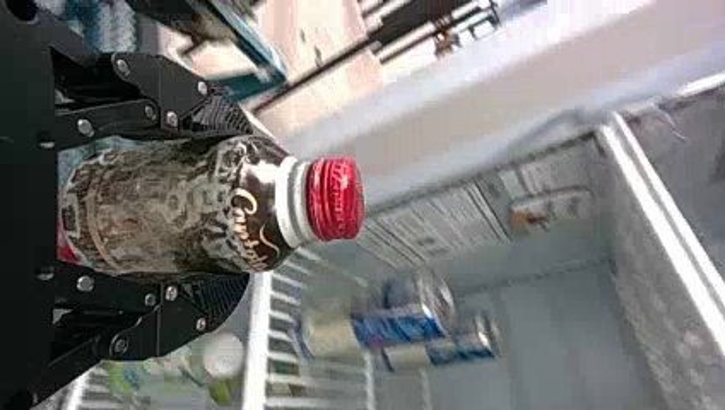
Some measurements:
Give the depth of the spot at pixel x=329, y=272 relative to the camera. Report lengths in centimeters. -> 40.7
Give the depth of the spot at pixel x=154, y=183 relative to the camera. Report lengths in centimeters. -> 13.7
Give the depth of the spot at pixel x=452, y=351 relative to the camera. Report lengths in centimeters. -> 39.2
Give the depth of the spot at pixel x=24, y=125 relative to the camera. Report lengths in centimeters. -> 7.7
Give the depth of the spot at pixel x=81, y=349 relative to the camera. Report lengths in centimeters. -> 9.7
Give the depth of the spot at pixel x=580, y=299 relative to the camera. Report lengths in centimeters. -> 48.9
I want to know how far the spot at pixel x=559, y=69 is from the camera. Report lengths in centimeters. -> 22.6
